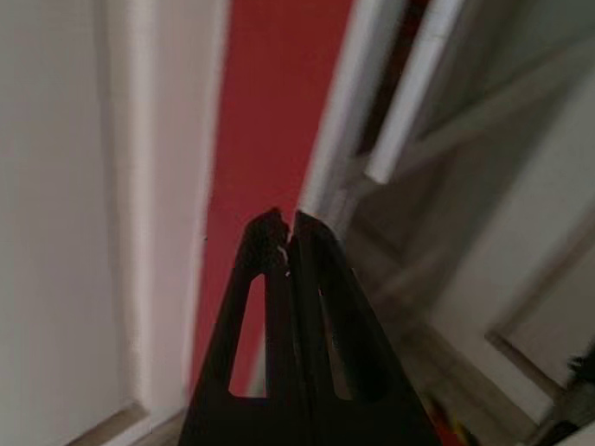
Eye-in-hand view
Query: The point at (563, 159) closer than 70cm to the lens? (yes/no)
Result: No.
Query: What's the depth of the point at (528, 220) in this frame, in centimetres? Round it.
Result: 121cm.
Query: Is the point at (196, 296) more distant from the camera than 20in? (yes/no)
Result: Yes.
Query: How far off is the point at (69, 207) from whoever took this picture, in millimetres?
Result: 656mm.
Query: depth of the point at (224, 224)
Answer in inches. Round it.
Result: 31in.
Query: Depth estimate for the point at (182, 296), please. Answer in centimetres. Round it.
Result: 89cm.
